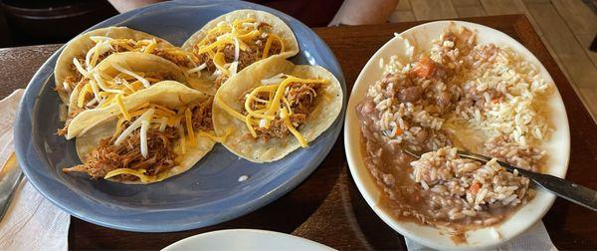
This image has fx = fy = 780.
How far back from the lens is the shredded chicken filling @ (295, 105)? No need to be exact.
About 0.82 m
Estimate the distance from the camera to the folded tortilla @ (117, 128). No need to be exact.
About 0.82 m
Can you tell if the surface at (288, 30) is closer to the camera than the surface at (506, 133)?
No
